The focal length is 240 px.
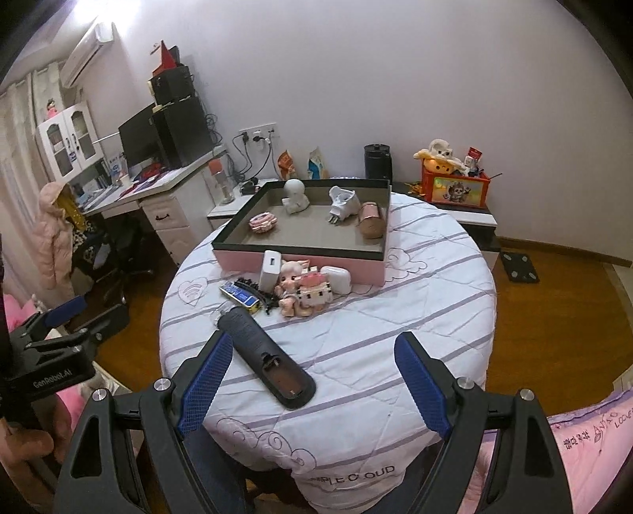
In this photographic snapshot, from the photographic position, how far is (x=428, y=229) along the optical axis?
16.04 inches

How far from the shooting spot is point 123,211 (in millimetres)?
1138

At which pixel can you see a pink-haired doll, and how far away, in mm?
[290, 290], 318 mm

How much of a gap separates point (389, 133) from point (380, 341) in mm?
1170

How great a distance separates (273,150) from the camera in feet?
4.24

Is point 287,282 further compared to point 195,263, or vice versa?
point 195,263

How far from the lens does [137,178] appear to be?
1.28 meters

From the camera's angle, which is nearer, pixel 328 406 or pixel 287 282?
pixel 328 406

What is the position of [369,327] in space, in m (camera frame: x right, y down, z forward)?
(0.071, 0.070, 0.291)

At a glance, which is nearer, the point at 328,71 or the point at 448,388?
the point at 448,388

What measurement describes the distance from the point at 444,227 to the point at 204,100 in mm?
1498

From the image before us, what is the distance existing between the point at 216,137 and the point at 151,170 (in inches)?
19.38

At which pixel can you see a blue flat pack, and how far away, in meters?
[239, 295], 0.356 meters

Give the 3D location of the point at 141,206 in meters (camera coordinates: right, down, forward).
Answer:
(-0.948, -0.360, 1.078)

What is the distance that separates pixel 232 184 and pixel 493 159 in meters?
1.56

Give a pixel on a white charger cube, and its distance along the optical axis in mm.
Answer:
[270, 270], 328 mm

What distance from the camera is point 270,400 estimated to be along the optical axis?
241mm

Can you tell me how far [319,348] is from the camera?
0.926 ft

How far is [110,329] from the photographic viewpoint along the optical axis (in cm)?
12.7

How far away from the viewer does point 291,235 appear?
1.507 ft
